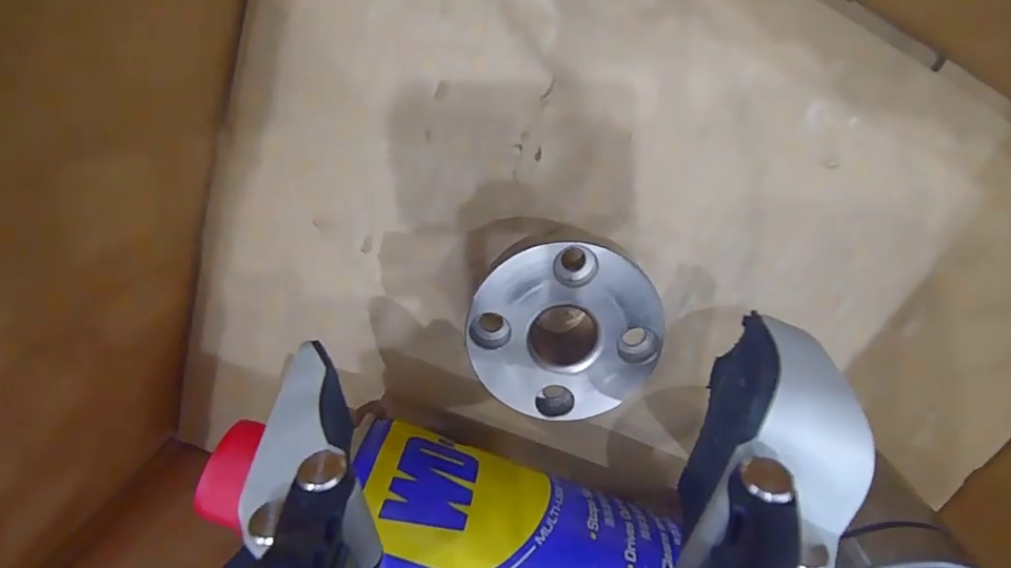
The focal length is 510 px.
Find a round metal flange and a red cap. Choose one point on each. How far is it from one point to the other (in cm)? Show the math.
Round metal flange: pixel (567, 319), depth ≈ 15.0 cm
Red cap: pixel (221, 485), depth ≈ 14.2 cm
Difference across the image ≈ 10.9 cm
Depth difference = 15.0 - 14.2 = 0.8 cm
Straight-line distance = √(difference across the image² + depth difference²) = √(10.9² + 0.8²) = 10.9 cm
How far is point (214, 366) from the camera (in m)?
0.180
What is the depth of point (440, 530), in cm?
13.6
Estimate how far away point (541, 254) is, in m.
0.134
